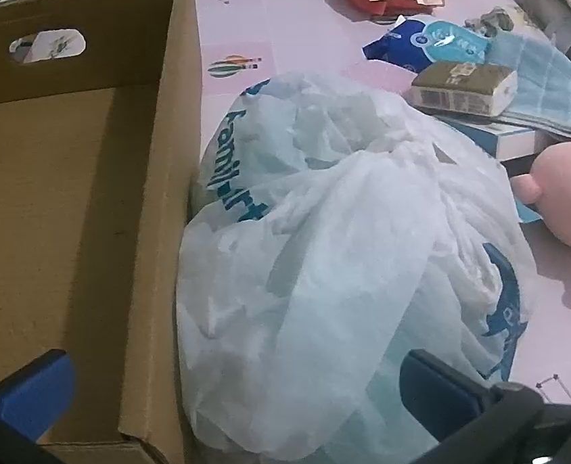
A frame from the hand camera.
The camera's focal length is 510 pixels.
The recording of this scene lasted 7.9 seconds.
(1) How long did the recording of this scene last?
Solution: 7.9 seconds
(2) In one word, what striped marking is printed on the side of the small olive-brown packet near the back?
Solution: barcode
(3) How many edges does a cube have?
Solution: A cube has twelve edges.
(4) Answer this for the image: the tied white plastic bag at (341, 249) closer to the camera than the spot at (552, 173)? True or false?
Solution: True
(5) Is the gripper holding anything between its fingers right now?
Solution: no, nothing
(6) In terms of depth, which comes first from the camera: the spot at (557, 94) or the spot at (134, 378)?
Solution: spot at (134, 378)
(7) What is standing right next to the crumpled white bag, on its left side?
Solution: an open cardboard box
